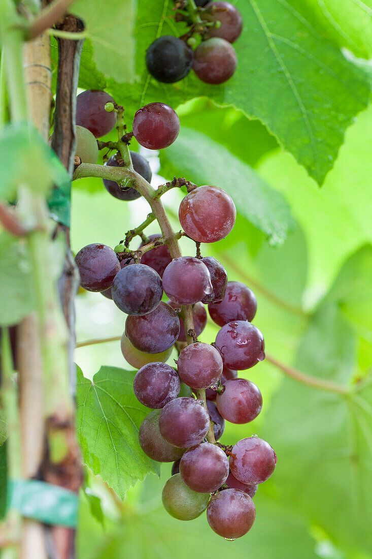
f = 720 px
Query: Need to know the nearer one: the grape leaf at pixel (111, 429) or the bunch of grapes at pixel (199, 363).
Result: the bunch of grapes
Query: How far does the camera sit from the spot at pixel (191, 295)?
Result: 23.1 cm
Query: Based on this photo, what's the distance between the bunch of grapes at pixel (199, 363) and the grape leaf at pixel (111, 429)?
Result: 8.1 cm
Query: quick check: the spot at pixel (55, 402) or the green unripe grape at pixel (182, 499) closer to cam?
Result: the spot at pixel (55, 402)
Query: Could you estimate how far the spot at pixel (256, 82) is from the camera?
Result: 37.2 cm
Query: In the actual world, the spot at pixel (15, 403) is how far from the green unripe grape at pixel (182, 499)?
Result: 9.2 cm
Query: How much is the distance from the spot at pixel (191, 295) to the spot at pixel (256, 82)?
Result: 18.0 cm
